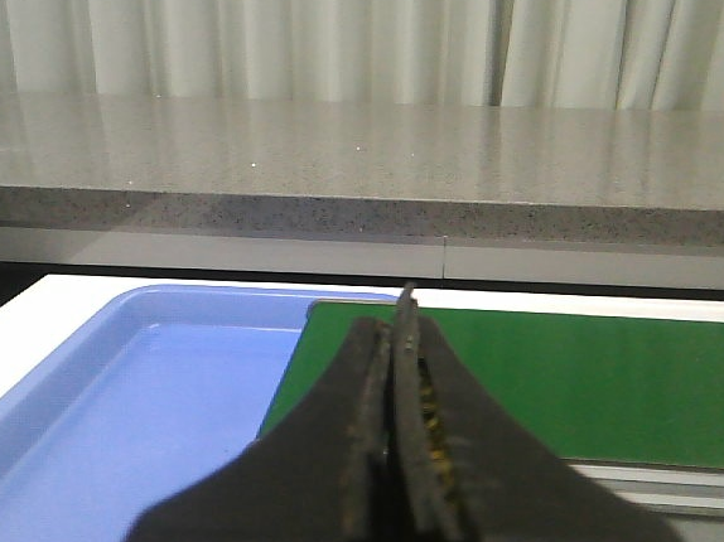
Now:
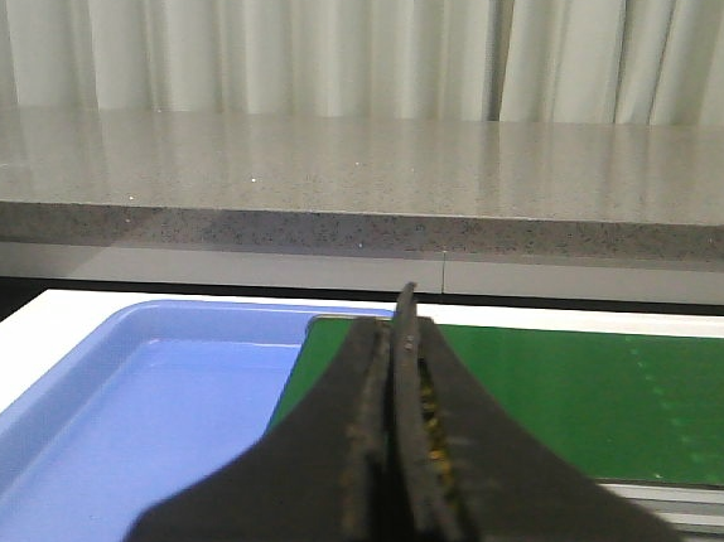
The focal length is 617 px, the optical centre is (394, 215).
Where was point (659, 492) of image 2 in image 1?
[659, 474]
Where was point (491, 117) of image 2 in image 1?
[492, 103]
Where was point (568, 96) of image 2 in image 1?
[570, 81]
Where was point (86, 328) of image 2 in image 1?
[87, 312]
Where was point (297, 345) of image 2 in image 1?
[297, 330]
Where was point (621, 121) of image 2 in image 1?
[623, 107]
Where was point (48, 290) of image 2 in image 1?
[48, 275]
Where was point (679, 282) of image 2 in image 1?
[680, 267]
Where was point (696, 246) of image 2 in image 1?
[698, 231]
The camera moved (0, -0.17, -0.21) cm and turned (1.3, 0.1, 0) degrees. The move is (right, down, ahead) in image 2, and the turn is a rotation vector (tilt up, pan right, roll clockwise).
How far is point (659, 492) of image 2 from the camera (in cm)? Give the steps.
Same point in image 1: (659, 474)
Lens distortion: small
Without the rotation = (659, 474) rotated by (-1.3, -0.1, 0) degrees = (660, 490)
Parallax in y = 490 - 492 = -2 px, too small to triangulate
Estimated depth ≈ 29.5 cm
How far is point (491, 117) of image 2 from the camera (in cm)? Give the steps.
Same point in image 1: (492, 103)
Lens distortion: small
Without the rotation = (492, 103) rotated by (-1.3, -0.1, 0) degrees = (491, 117)
Parallax in x = 491 - 491 = 0 px, too small to triangulate
Estimated depth ≈ 122.3 cm
